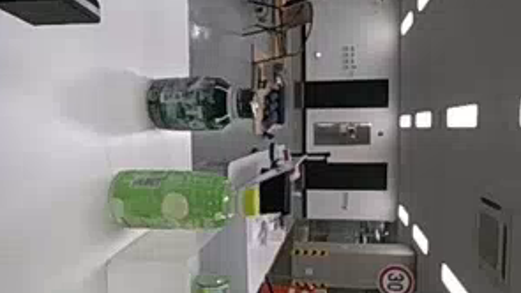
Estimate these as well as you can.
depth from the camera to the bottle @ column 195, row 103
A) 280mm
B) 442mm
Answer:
B
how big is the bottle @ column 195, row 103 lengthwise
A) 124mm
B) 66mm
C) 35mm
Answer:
A
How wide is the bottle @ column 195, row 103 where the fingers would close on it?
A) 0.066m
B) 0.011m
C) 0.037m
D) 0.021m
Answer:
A
